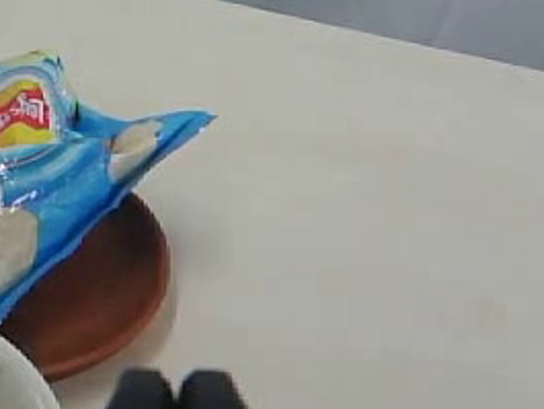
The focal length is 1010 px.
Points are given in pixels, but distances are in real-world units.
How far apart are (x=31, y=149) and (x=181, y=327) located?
0.311ft

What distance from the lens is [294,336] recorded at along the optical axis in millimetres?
421

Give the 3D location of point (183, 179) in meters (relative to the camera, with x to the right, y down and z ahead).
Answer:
(-0.043, -0.012, 0.495)

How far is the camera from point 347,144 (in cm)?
55.8

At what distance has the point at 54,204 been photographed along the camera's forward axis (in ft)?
1.218

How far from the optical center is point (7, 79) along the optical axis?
1.314ft

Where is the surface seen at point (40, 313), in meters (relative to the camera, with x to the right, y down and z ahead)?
(-0.088, 0.042, 0.380)

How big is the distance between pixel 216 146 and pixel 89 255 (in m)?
0.133

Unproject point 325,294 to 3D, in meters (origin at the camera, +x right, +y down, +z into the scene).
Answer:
(0.023, 0.039, 0.448)

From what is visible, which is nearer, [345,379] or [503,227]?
[345,379]

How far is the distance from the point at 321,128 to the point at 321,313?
0.513 feet

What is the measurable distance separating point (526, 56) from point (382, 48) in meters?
0.287

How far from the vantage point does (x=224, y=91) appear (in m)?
0.576

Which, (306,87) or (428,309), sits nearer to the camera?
(428,309)

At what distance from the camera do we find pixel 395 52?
668 mm

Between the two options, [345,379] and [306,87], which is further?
[306,87]

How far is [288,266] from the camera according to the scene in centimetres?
45.8

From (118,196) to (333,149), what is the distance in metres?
0.189

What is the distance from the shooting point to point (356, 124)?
1.899 feet

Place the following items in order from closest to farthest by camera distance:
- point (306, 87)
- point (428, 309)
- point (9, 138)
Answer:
point (9, 138), point (428, 309), point (306, 87)

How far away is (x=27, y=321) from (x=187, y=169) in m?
0.152

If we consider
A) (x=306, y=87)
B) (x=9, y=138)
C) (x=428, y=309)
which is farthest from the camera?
(x=306, y=87)

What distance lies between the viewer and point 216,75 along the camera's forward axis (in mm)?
590
